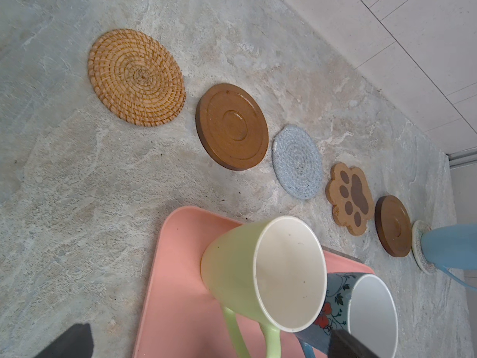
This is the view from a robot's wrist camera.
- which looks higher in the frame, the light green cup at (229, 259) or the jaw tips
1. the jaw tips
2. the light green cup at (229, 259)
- 2
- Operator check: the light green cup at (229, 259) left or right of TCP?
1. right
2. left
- 1
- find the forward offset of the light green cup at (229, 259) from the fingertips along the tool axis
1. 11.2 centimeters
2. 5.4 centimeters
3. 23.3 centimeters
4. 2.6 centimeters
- 1
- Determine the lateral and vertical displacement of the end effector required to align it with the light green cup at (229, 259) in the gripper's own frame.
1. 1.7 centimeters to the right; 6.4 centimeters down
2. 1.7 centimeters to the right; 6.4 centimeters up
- 1
